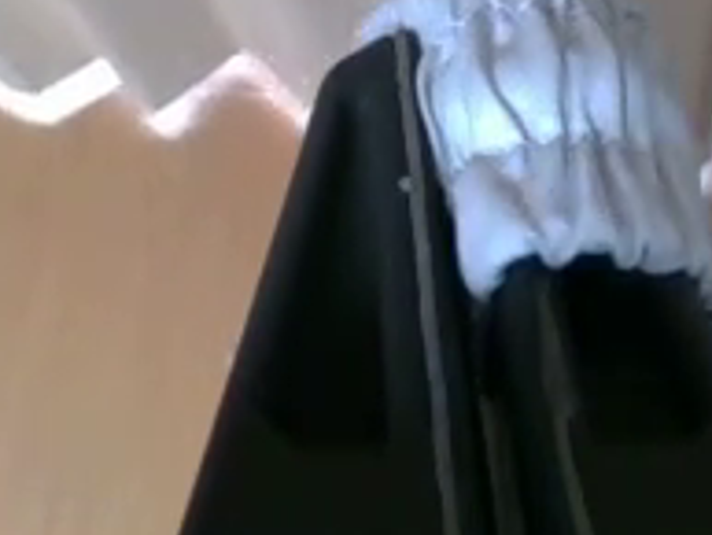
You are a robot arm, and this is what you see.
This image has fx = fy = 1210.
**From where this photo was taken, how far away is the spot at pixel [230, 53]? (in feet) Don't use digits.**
Four feet

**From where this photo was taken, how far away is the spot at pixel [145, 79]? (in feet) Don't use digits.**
Four feet

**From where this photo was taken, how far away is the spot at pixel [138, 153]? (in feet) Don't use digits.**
Four feet

